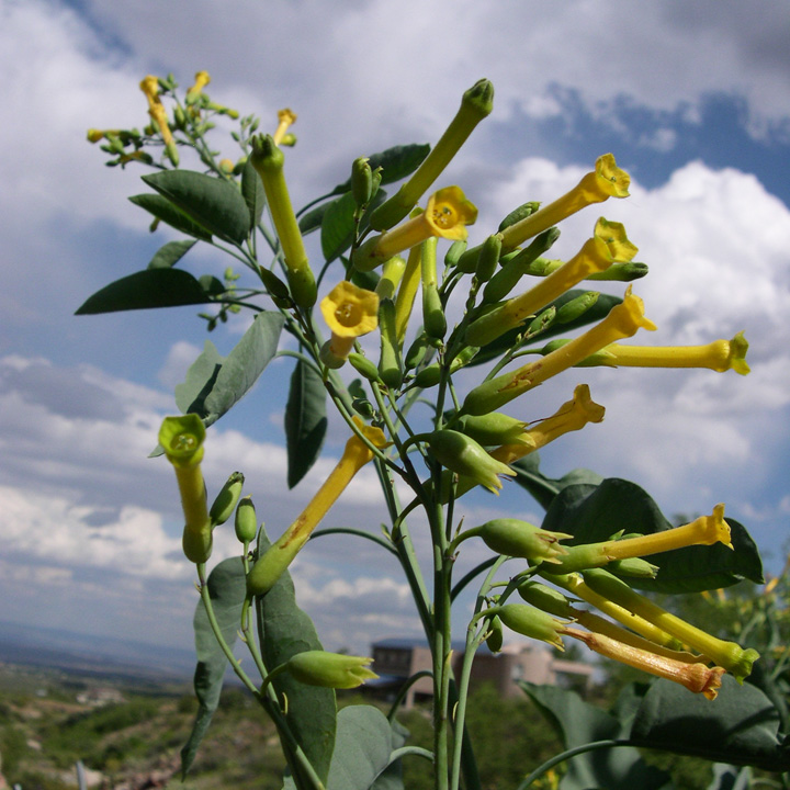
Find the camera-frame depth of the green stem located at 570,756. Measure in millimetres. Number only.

234

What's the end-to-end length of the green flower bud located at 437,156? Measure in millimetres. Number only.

39

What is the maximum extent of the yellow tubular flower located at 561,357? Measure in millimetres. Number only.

42

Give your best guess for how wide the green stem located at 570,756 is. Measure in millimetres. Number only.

2

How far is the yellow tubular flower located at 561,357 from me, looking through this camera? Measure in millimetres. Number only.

224

